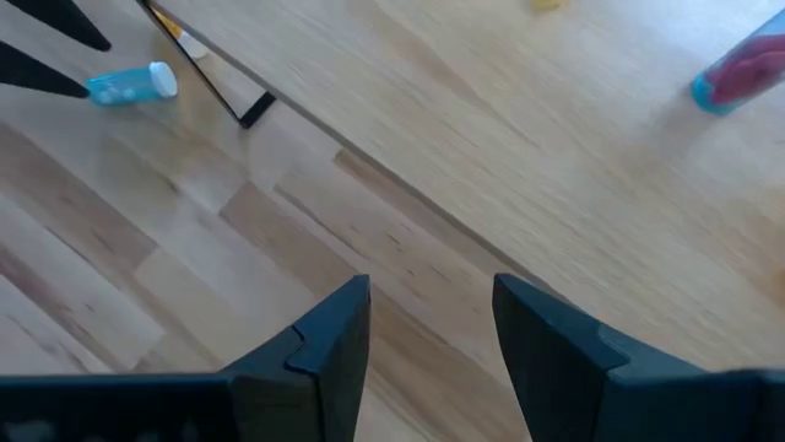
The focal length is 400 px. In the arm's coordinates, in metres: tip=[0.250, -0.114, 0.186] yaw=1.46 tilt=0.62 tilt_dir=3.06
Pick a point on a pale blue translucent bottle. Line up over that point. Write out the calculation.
Pale blue translucent bottle: at (145, 84)
Spot straight below the gripper: (418, 313)
Error right in the image ≈ -0.224 m
Error up in the image ≈ 0.182 m
Image right, in the arm's axes = (cos(yaw), sin(yaw)) = (cos(1.46), sin(1.46)) = (0.111, 0.994)
Image up, in the arm's axes = (-sin(yaw), cos(yaw)) = (-0.994, 0.111)
Move = error right × image right + error up × image up = -0.224 × (0.111, 0.994) + 0.182 × (-0.994, 0.111) = (-0.206, -0.202) m
Target = tip + move = (0.250, -0.114) + (-0.206, -0.202) = (0.044, -0.316) m
Length of the move = √((-0.206)² + (-0.202)²) = 0.289 m
Lined up before moving (within 0.02 m)? 0.289 ≥ 0.02, so no
